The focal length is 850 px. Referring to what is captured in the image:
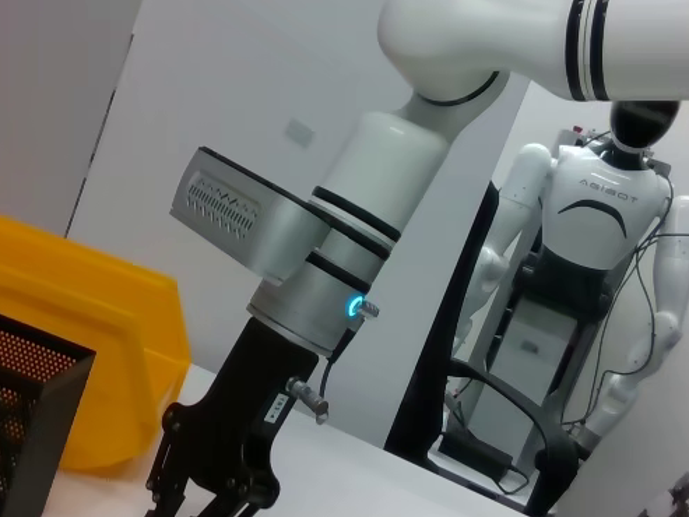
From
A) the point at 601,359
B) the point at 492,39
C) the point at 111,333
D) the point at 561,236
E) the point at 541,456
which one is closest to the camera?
the point at 492,39

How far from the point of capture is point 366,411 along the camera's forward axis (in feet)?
2.955

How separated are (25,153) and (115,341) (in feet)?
1.009

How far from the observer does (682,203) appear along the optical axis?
2.249m

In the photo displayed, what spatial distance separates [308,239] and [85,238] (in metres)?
0.501

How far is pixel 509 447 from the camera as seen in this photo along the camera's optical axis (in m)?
2.590

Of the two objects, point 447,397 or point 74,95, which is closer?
point 74,95

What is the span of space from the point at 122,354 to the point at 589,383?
2322 millimetres

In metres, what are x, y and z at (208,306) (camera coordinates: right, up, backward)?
(-0.144, -0.051, -0.898)

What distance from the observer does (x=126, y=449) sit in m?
0.556

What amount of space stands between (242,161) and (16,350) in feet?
1.430

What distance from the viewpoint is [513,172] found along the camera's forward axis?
2.354m

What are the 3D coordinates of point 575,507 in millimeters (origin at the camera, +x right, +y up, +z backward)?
(735, -800, -2803)

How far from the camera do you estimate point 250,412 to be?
0.477 meters

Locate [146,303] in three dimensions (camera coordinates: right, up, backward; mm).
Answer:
(-155, -36, -661)

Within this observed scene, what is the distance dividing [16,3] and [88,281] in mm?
231

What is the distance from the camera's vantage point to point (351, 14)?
2.786 ft

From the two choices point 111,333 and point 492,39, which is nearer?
point 492,39

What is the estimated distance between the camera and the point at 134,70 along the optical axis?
2.848ft

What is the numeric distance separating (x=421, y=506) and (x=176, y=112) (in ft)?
1.494

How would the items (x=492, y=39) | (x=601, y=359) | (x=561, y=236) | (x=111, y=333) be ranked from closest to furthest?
(x=492, y=39) → (x=111, y=333) → (x=561, y=236) → (x=601, y=359)

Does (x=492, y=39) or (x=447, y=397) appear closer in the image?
(x=492, y=39)

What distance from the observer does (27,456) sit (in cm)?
42.2
